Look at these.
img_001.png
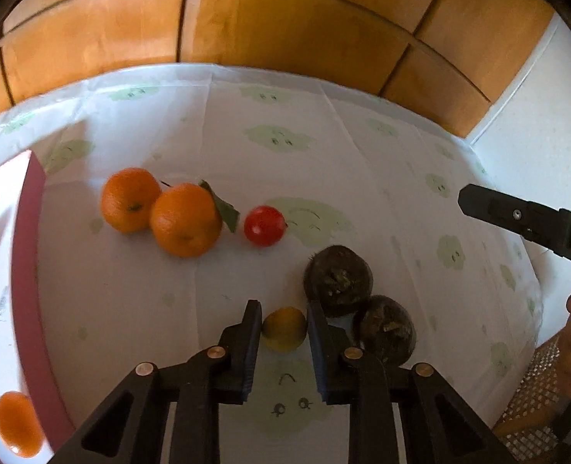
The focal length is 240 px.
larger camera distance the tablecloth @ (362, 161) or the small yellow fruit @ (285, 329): The tablecloth
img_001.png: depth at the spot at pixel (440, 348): 6.0 inches
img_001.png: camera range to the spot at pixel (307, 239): 6.6 inches
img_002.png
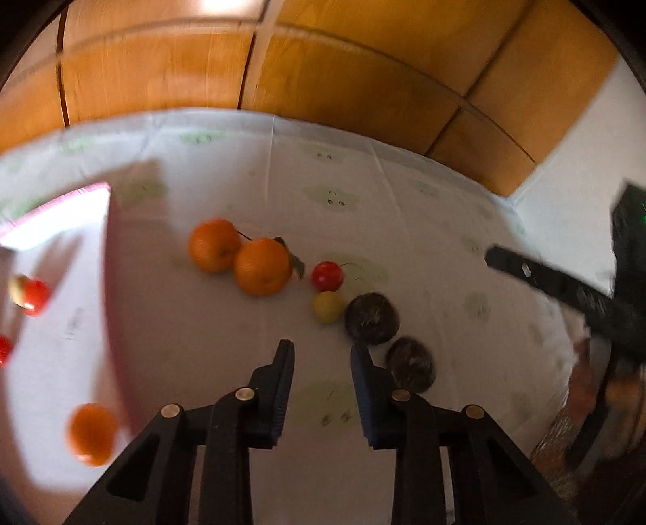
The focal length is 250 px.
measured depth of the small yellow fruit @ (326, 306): 7.1 inches
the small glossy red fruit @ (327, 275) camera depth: 7.5 inches
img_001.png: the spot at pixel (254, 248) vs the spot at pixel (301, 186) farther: The spot at pixel (301, 186)
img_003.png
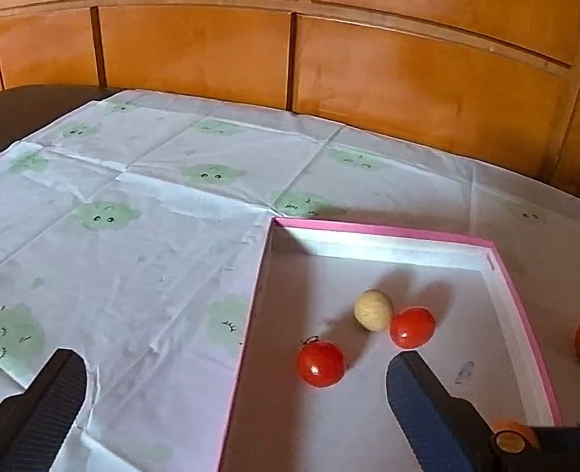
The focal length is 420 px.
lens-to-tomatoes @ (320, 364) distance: 8.8 inches
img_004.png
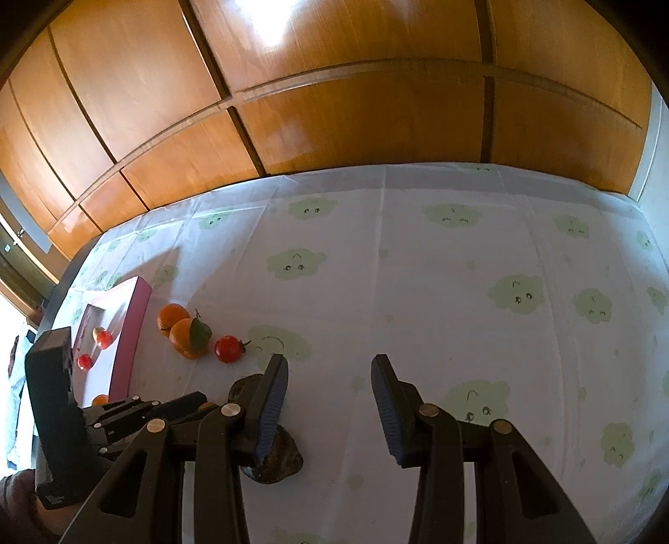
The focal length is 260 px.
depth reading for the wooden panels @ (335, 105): 11.8 inches
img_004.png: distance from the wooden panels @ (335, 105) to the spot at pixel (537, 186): 12.7 inches
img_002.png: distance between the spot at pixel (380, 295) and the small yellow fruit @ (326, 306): 1.9 inches
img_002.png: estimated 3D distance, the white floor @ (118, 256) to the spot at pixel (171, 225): 2.2 inches
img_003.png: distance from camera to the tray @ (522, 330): 9.8 inches
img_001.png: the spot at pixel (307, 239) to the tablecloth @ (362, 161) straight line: 5.2 inches
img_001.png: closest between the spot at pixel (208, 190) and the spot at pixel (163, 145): The spot at pixel (208, 190)
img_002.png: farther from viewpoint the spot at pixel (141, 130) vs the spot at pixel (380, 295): The spot at pixel (141, 130)
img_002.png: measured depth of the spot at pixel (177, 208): 7.6 inches
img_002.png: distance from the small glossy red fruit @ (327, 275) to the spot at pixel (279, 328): 2.1 inches
